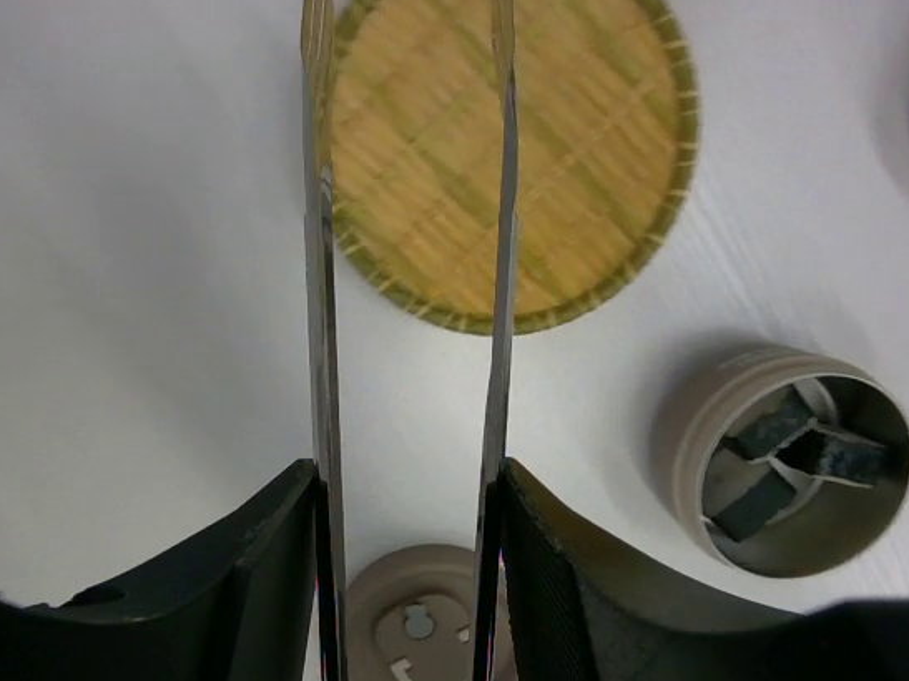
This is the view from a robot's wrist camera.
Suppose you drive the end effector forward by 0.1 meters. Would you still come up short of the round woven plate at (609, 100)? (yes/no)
Yes
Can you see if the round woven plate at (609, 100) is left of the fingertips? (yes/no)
No
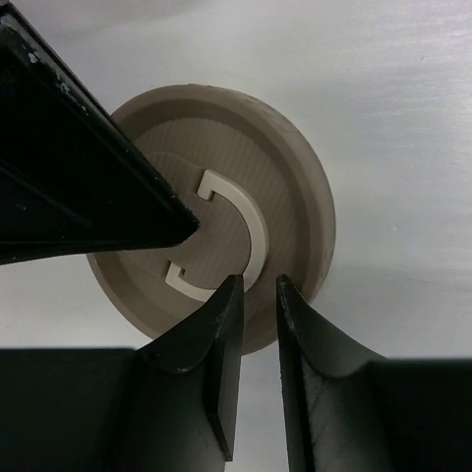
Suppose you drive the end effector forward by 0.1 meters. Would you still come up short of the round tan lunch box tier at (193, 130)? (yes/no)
No
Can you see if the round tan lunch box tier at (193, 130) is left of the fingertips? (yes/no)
Yes
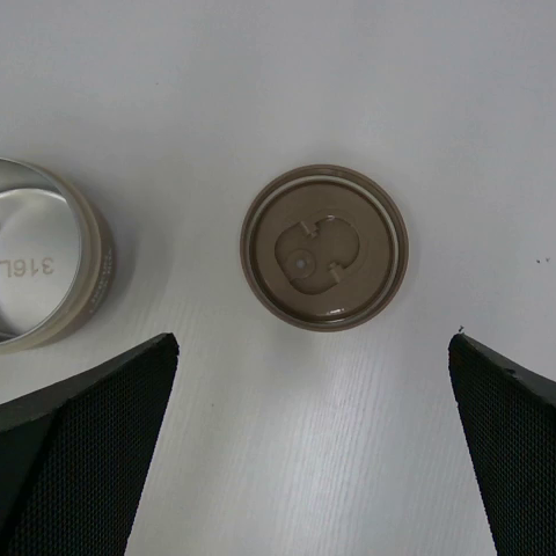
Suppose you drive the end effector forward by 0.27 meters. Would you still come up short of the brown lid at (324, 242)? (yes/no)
No
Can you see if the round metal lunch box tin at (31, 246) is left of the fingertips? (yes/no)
Yes
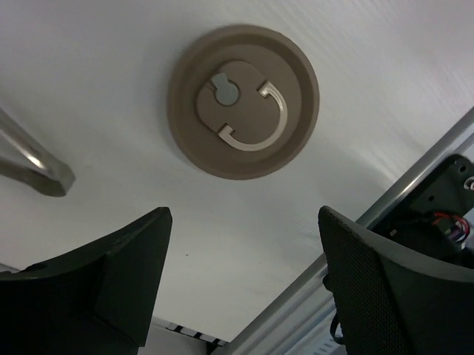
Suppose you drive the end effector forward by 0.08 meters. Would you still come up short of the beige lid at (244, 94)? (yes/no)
Yes
